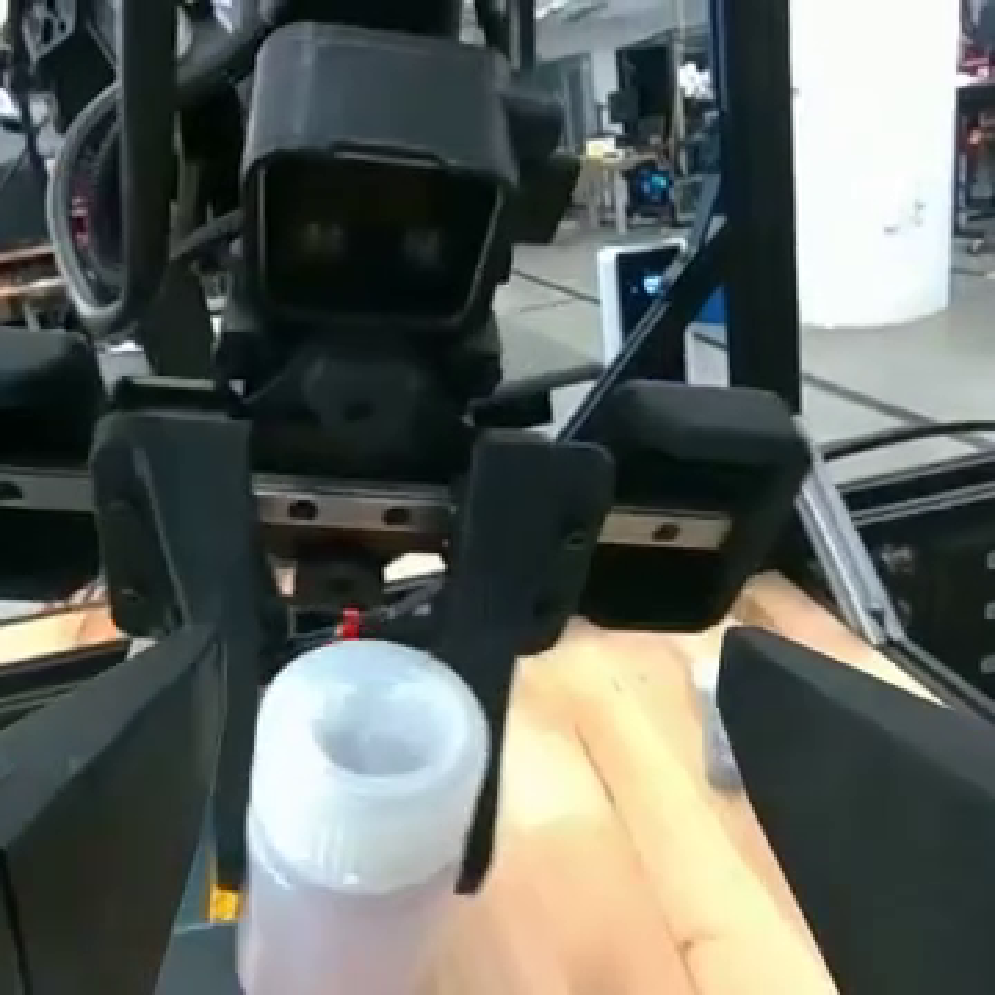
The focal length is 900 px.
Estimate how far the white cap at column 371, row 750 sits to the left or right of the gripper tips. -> left: 1.3 centimetres
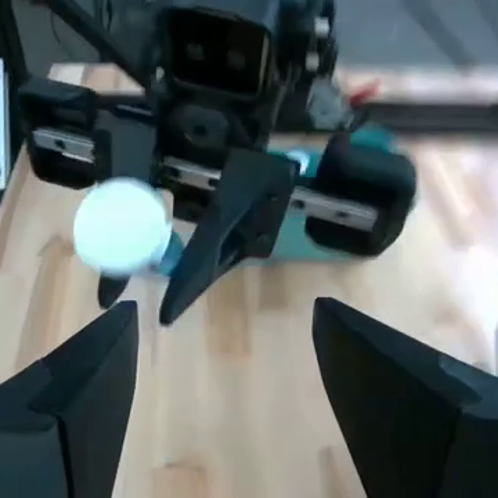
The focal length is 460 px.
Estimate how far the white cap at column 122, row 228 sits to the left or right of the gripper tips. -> left: 3.0 centimetres
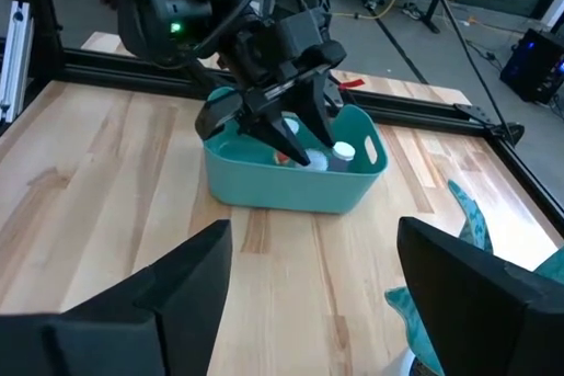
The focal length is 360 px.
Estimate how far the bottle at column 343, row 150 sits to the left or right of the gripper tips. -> right: 5.2 centimetres
